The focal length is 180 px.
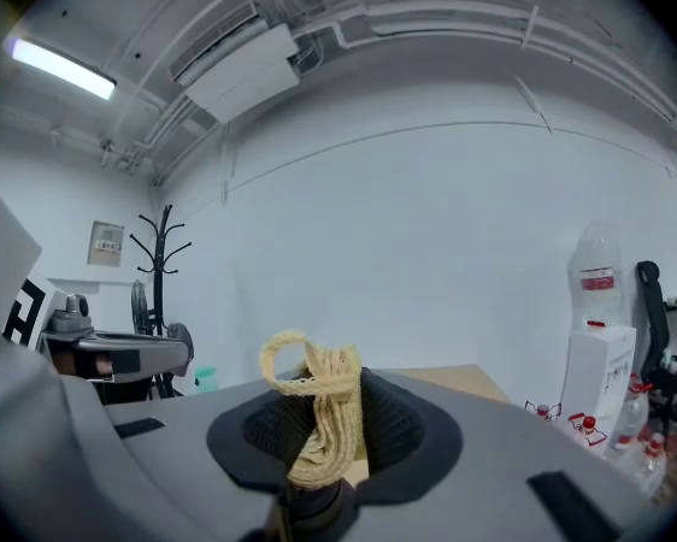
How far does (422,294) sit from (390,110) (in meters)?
1.345

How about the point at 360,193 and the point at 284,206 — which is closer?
the point at 360,193

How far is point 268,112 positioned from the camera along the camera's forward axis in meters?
1.556

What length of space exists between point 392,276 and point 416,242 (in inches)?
8.84

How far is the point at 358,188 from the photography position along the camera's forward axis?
43.05 inches

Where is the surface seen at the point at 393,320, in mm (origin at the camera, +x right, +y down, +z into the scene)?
(292, 265, 932)

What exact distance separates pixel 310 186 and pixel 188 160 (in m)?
2.414

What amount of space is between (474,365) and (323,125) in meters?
1.920

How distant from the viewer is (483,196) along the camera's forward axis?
83.3cm

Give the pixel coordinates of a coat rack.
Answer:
(159,284)

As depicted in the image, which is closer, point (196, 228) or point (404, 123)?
point (404, 123)

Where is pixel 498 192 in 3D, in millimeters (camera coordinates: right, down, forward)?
(903, -455, 804)

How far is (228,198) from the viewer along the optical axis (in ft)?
5.000

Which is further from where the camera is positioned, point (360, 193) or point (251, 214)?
point (251, 214)

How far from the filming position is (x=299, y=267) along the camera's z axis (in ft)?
3.820

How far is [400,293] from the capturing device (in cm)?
93.6

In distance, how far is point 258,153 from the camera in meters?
1.477

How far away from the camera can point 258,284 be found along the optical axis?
4.151 feet
